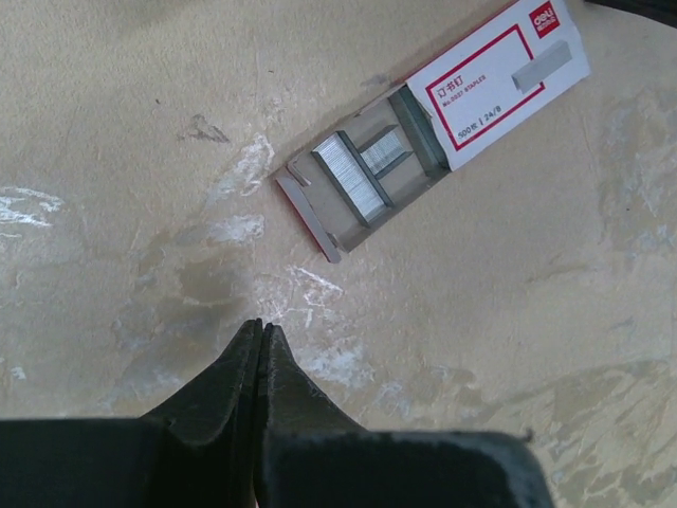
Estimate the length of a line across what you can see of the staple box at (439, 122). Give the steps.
Real size: about 3.9 cm
Edge pixels: (405, 77), (468, 160)
Size in the image = sqrt((468 - 405)^2 + (160 - 77)^2) = 104 px
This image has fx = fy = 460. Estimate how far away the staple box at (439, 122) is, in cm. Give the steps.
Distance from the camera = focal length * real size / size in the image = 460 * 3.9 / 104 = 17.2 cm
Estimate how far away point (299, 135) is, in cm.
16.5
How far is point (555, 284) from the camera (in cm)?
20.8
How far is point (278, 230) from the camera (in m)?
0.171
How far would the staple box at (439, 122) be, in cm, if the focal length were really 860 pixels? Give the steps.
Distance from the camera = focal length * real size / size in the image = 860 * 3.9 / 104 = 32.2 cm
